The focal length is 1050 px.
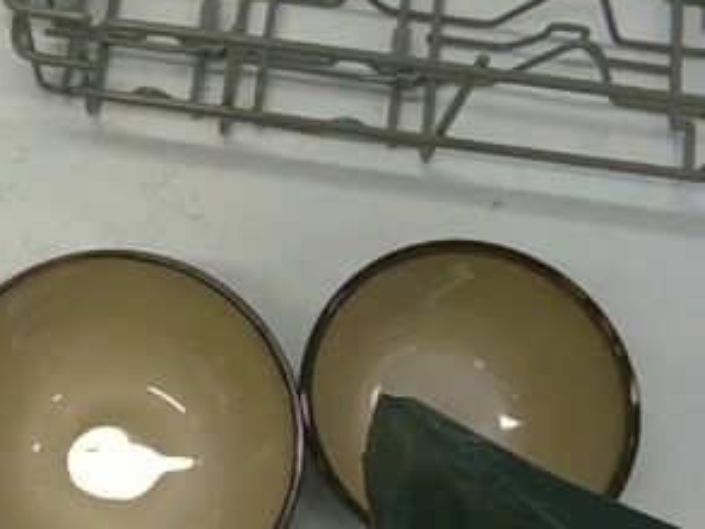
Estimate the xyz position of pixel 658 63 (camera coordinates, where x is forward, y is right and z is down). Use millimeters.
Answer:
(495, 126, -86)

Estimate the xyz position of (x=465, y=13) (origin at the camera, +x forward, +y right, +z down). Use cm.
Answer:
(48.6, 4.6, -11.0)

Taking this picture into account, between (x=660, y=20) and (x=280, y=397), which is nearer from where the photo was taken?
(x=280, y=397)

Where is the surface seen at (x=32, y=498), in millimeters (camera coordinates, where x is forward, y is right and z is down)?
(372, -117, 88)

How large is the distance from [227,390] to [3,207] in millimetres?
130

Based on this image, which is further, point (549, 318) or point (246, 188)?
point (246, 188)

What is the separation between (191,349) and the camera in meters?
0.379

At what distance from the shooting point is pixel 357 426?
0.405 metres

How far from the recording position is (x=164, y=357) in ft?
1.261

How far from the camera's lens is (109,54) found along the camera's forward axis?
1.480 feet

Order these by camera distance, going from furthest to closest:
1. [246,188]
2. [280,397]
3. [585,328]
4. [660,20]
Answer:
1. [660,20]
2. [246,188]
3. [585,328]
4. [280,397]

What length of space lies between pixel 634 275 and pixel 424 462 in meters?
0.350

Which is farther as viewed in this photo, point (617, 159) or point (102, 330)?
point (617, 159)

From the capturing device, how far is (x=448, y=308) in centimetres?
40.6

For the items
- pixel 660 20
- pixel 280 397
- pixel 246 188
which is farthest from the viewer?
pixel 660 20

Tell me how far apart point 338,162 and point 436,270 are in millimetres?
85

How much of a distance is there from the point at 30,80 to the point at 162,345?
0.144 m

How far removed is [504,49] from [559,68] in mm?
24

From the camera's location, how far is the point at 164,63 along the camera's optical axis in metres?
0.454

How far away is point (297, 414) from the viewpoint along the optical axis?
0.352 m

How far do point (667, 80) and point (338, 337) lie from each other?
20.3 cm

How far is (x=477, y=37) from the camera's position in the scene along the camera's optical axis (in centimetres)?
48.3

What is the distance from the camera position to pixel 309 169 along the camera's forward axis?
0.452m
